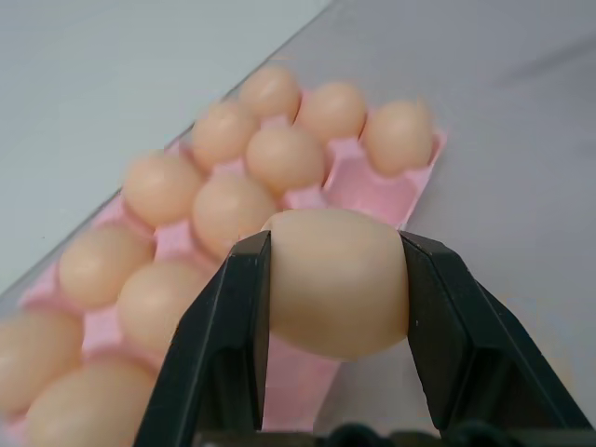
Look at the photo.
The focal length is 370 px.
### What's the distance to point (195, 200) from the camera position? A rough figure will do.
It's about 17 cm away.

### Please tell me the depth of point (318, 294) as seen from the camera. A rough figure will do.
Around 9 cm.

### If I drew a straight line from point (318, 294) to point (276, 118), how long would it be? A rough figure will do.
That's roughly 16 cm.

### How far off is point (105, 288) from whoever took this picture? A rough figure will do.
15 cm, roughly.

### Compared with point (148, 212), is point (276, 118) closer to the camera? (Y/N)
N

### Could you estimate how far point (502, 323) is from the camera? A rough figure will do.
It's about 7 cm away.

